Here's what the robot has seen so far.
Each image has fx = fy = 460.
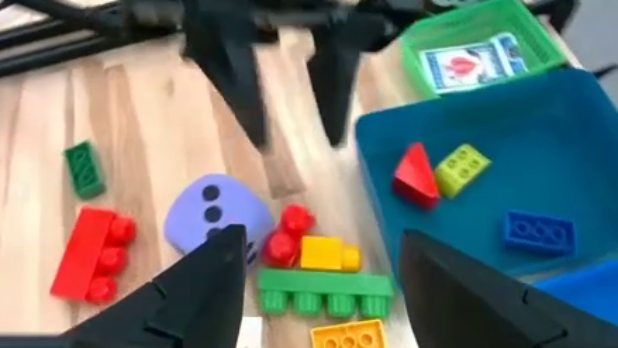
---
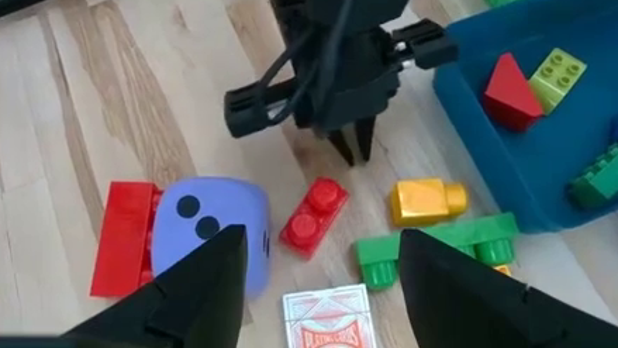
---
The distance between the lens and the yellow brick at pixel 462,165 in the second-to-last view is forty-nine centimetres.
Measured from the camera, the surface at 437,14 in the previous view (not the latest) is fifty-nine centimetres away.
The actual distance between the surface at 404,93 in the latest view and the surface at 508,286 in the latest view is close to thirty-eight centimetres.
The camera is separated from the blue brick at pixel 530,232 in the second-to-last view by forty-six centimetres.
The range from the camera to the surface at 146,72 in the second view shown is forty-five centimetres.
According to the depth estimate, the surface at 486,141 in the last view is thirty-seven centimetres from the camera.
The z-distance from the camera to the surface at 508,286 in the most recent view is eight centimetres.
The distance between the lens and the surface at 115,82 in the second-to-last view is fifty-nine centimetres.
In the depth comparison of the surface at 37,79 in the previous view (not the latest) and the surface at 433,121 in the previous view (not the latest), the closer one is the surface at 433,121 in the previous view (not the latest).
